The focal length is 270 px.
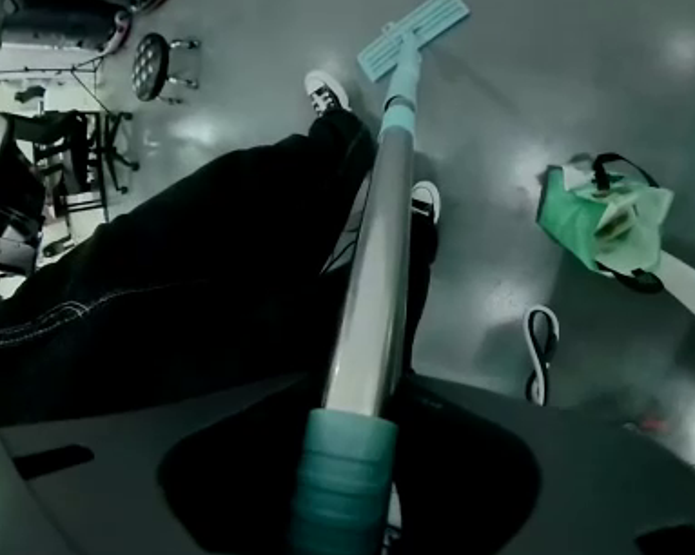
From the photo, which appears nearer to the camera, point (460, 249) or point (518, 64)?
point (518, 64)

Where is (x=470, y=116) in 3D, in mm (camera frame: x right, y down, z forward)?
(335, -425, 617)

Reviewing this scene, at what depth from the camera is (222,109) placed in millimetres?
1025

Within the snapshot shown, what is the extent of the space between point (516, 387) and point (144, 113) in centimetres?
248.4

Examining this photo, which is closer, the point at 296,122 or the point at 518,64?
the point at 518,64

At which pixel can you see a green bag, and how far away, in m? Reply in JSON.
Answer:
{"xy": [601, 223], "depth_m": 0.402}

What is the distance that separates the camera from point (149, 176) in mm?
1560

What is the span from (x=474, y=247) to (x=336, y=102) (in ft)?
1.981

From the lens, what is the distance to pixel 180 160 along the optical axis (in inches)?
51.61

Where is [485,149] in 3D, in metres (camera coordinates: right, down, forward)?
(0.374, -0.337, 0.635)

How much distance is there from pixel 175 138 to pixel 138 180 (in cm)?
69.9

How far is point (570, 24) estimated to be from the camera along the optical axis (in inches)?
15.16

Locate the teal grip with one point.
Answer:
[347, 485]

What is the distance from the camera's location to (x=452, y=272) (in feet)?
2.687

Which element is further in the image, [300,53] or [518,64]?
[300,53]

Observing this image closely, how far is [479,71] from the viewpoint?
0.553 m

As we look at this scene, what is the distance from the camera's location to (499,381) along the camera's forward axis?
34.39 inches

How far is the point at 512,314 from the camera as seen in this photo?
2.539 feet

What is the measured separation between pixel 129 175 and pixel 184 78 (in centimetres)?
111.1
